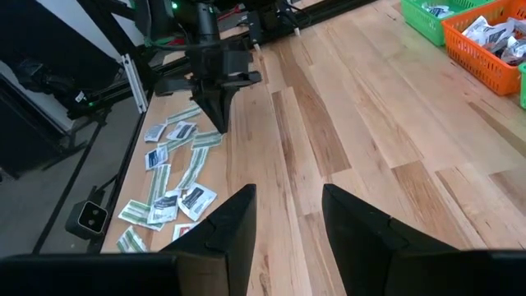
Measured left/right from the fingertips, the green-and-white strip at [200, 152] sits 0.13 m left.
With respect to the fingers, the orange basket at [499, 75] is located on the right.
In the camera picture, the vertical way to aim at the orange basket is up.
